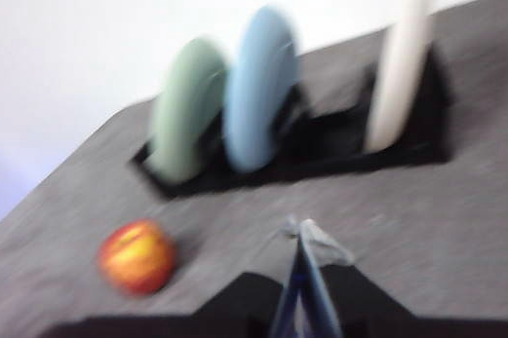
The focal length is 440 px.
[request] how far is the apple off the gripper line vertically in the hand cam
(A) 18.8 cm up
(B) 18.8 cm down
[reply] B
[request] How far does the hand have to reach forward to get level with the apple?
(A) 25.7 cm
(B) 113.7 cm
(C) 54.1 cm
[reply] A
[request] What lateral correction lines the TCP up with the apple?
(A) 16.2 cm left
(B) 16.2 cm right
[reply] A
